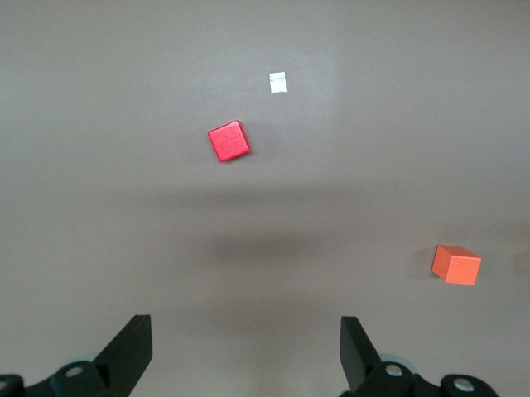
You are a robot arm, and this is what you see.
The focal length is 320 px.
Quick one: depth of the red block @ (228, 140)? Answer in centimeters. -> 47.5 cm
check: width of the red block @ (228, 140) < 2 cm? -> no
